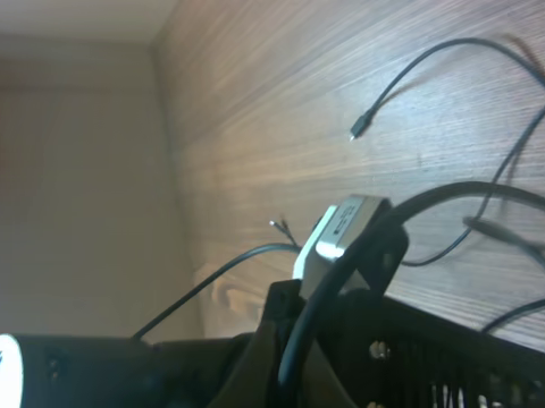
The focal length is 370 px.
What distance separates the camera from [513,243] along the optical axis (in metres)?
0.295

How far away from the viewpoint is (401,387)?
12.7cm

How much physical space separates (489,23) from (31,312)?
94.7 cm

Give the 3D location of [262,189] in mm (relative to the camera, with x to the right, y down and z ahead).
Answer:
(-15, -23, 612)

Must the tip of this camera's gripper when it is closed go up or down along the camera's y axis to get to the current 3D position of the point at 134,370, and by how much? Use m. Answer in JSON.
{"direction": "down", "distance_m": 0.033}

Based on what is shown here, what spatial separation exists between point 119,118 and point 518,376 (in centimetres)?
94.8

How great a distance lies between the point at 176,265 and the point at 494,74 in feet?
2.802

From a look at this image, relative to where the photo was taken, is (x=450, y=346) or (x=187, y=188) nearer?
(x=450, y=346)

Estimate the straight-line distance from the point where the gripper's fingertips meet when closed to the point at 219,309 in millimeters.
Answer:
822

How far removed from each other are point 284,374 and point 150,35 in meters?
0.970

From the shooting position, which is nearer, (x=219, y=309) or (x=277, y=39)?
(x=277, y=39)

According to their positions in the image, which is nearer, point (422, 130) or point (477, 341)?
point (477, 341)

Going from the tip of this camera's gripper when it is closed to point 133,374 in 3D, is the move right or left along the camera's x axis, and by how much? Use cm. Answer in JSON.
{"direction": "left", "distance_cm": 5.9}

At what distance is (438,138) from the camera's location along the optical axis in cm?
33.4

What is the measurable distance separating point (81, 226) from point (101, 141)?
0.205 m

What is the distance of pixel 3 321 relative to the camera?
2.579 ft

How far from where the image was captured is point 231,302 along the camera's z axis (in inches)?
31.87

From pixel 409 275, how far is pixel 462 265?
0.216 feet

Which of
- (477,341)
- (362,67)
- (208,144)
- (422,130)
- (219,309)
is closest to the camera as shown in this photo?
(477,341)

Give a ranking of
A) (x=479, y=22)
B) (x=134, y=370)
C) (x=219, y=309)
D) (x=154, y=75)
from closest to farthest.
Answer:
1. (x=134, y=370)
2. (x=479, y=22)
3. (x=219, y=309)
4. (x=154, y=75)

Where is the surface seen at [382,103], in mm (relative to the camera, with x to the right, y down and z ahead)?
(115, -105, 380)

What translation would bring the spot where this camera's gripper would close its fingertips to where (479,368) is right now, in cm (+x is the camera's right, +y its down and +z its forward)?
(6.4, 1.9, 2.2)

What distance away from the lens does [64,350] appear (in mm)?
140

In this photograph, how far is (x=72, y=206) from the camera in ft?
2.788

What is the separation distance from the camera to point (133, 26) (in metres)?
0.830

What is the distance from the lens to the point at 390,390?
0.128 meters

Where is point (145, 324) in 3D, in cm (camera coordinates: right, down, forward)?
(-31.7, 30.4, 93.6)
